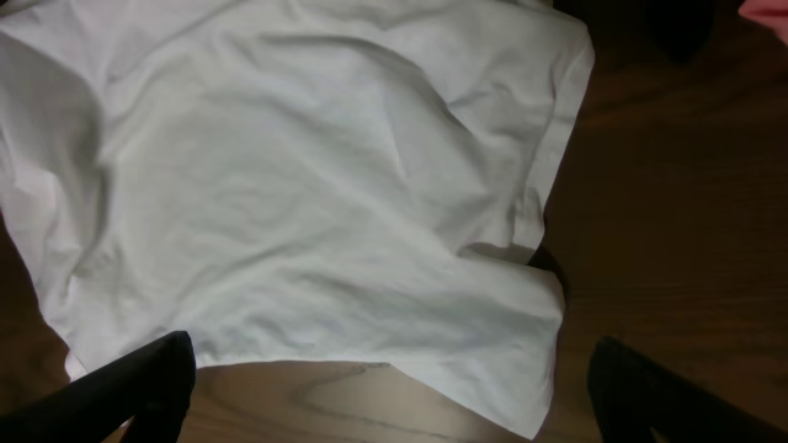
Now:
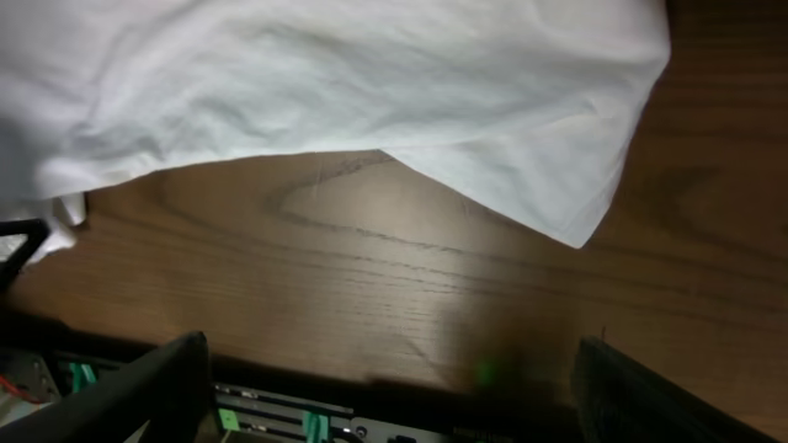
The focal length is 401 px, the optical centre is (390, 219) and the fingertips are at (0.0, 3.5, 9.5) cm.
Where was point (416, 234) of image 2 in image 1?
[409, 422]
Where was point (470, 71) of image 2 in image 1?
[442, 314]
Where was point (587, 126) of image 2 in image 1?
[519, 356]
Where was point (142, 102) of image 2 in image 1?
[209, 315]
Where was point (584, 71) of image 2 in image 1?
[512, 321]
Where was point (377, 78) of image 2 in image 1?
[379, 313]
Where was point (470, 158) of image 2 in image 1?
[445, 369]
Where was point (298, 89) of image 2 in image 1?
[324, 317]
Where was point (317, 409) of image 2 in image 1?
out of view
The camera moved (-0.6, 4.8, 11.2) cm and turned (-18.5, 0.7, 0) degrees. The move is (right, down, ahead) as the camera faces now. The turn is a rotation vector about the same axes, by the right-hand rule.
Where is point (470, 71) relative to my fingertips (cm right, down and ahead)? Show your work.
In image 1: (442, 314)
Lens distortion: small
Corrected for the turn = (442, 314) rotated by (18.5, -0.7, 0) degrees = (436, 183)
Shift in y = 183 - 71 = 112 px
Pixels from centre = 183 - 219 = -36 px
Depth = (focal length * move down - pixels from centre * move ahead) / shift = (401 * 4.8 - (-36) * 11.2) / 112 = (1924.8 - (-403.2)) / 112 = 2328 / 112 = 20.8 cm
Right of the camera = (x - centre x) * depth / focal length = (470 - 390) * 20.8 / 401 = 4.1 cm
Down from the camera = (y - centre y) * depth / focal length = (71 - 219) * 20.8 / 401 = -7.7 cm
From the fingertips = (right, down, depth) - fingertips = (4.1, -7.7, 20.8) - (0.0, 3.5, 9.5) = (4.1, -11.2, 11.3) cm
Between the fingers? no
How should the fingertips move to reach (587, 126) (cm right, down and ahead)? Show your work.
In image 1: (519, 356)
Lens distortion: small
Corrected for the turn = (519, 356) rotated by (18.5, -0.7, 0) degrees = (507, 221)
Shift in y = 221 - 126 = 95 px
Pixels from centre = 221 - 219 = 2 px
Depth = (focal length * move down - pixels from centre * move ahead) / shift = (401 * 4.8 - 2 * 11.2) / 95 = (1924.8 - 22.4) / 95 = 1902.4 / 95 = 20.0 cm
Right of the camera = (x - centre x) * depth / focal length = (587 - 390) * 20.0 / 401 = 9.8 cm
Down from the camera = (y - centre y) * depth / focal length = (126 - 219) * 20.0 / 401 = -4.6 cm
From the fingertips = (right, down, depth) - fingertips = (9.8, -4.6, 20.0) - (0.0, 3.5, 9.5) = (9.8, -8.1, 10.5) cm
Between the fingers? no
